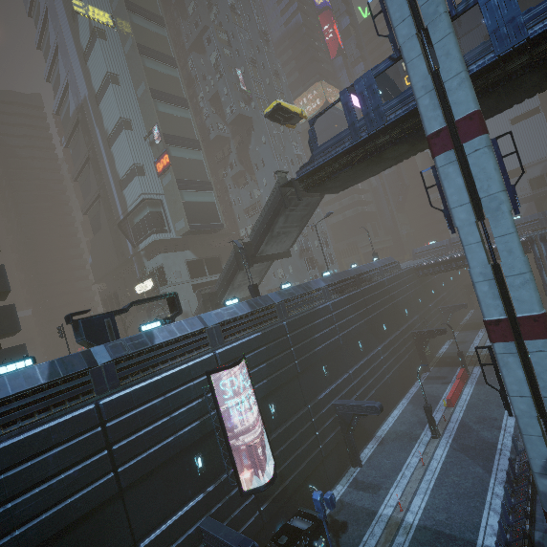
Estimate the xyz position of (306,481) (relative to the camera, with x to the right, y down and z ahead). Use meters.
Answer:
(2.10, 13.33, 19.26)

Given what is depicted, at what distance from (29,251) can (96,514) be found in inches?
3373

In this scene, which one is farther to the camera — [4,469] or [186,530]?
[186,530]

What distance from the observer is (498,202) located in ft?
43.5

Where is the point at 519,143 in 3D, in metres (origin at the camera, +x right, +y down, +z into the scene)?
(49.83, -26.15, 63.33)

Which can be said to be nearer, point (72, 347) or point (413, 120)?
point (413, 120)

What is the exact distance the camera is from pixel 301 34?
7250 centimetres

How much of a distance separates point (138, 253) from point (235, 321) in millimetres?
27766

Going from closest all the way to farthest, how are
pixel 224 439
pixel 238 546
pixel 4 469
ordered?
pixel 4 469, pixel 238 546, pixel 224 439

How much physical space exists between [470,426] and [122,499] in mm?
24135

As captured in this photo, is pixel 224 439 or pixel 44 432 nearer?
pixel 44 432

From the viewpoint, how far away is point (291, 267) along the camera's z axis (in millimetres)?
50240

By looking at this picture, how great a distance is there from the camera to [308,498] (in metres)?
19.0

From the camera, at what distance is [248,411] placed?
17.4 metres

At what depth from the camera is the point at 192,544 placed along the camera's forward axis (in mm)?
13359

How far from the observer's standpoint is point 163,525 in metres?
12.8

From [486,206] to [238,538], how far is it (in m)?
17.5

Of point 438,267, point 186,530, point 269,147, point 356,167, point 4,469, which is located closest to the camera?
point 4,469

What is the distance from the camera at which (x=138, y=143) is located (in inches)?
1528

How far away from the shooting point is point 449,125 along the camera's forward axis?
1390 cm

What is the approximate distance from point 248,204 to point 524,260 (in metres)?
45.4

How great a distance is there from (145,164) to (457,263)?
40.9 metres

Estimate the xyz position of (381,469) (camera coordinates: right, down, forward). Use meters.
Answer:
(7.60, 13.85, 21.39)
